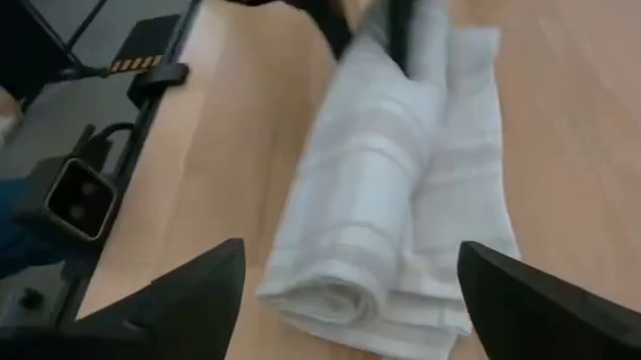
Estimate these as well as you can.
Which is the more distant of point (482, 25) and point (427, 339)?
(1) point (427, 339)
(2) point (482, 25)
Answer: 2
